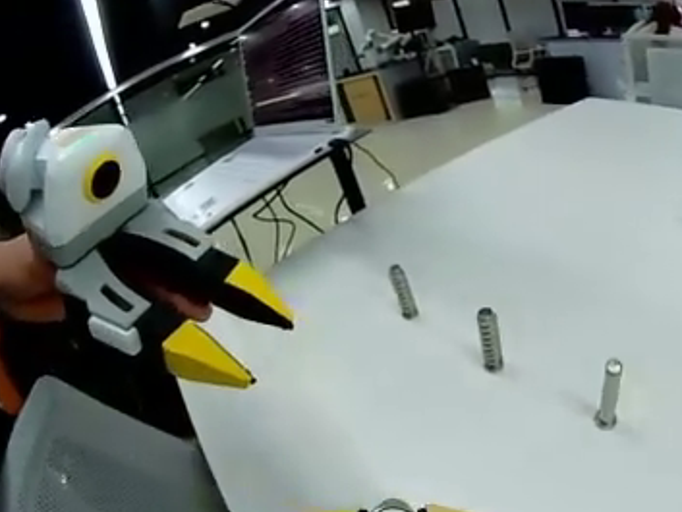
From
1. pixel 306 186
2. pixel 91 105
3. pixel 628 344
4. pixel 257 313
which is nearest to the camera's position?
pixel 257 313

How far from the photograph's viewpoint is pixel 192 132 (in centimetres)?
561.8

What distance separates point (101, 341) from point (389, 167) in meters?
3.435

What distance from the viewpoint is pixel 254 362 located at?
0.439 m

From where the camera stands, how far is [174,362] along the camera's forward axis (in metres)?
0.193

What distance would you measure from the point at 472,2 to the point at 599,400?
599.2cm

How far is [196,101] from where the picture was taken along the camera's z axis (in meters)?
5.535

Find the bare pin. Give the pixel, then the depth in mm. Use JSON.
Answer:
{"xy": [609, 393], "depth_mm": 204}

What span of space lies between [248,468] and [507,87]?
5386 mm

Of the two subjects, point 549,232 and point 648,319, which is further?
point 549,232

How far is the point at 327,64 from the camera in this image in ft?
1.729

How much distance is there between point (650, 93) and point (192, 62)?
5.945 meters

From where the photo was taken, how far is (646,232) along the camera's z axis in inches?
14.90

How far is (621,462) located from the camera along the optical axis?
191 mm

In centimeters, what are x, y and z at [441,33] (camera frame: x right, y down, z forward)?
(131.1, -325.3, 513.9)

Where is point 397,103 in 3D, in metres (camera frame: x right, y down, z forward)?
(0.663, -1.972, 4.953)

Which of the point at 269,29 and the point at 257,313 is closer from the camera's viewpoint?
the point at 257,313

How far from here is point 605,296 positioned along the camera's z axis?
1.059 ft
